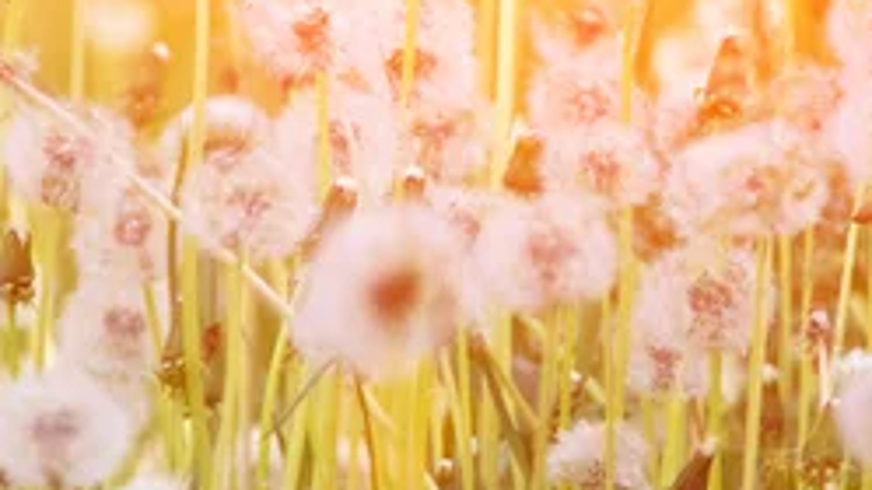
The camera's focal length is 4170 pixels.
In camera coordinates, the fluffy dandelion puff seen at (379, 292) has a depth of 106.4 centimeters.
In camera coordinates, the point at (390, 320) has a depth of 106.6 centimeters.
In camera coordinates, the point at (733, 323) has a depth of 125.5 centimeters.
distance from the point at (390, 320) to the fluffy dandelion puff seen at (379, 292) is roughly 0.8 centimeters
